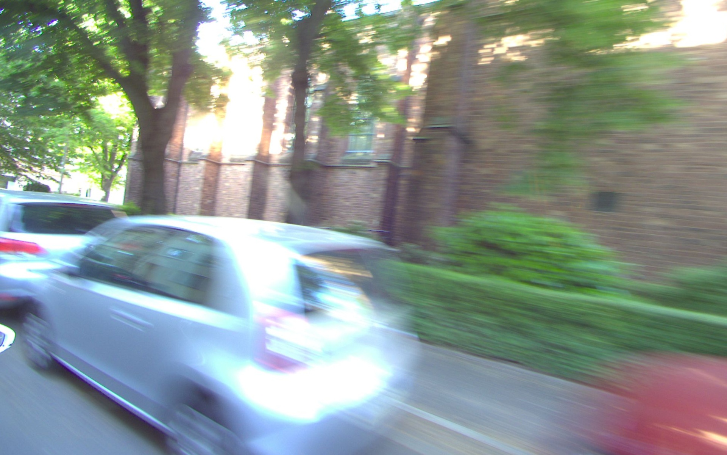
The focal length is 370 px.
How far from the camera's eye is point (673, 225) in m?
9.97

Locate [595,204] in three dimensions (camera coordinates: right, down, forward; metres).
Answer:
(6.72, -0.93, 10.90)

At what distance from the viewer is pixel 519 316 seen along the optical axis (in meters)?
4.66

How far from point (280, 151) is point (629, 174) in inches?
756

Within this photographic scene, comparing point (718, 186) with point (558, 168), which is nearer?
point (558, 168)

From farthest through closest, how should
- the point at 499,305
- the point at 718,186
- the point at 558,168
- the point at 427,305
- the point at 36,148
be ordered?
the point at 36,148 > the point at 718,186 > the point at 558,168 > the point at 427,305 > the point at 499,305

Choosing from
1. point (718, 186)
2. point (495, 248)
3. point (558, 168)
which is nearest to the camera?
point (495, 248)

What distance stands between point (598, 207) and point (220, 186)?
78.4 ft

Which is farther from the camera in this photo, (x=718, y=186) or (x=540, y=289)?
(x=718, y=186)

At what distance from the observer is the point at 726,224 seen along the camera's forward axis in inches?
371

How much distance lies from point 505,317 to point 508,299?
22 cm

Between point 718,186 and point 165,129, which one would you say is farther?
point 165,129

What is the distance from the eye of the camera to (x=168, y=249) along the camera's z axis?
243cm

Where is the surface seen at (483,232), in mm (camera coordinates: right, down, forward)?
(1838, -79, 5792)

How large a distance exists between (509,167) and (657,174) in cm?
387

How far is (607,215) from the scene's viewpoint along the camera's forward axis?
10.7m

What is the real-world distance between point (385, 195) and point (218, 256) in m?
16.9

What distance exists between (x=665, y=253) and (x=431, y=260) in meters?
6.57

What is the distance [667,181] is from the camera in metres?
10.1

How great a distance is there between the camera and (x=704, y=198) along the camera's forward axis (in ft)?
31.7

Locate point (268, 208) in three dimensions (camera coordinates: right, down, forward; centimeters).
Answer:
(-630, -184, 2443)

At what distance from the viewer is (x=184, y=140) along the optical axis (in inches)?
1168

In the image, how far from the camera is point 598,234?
1084cm
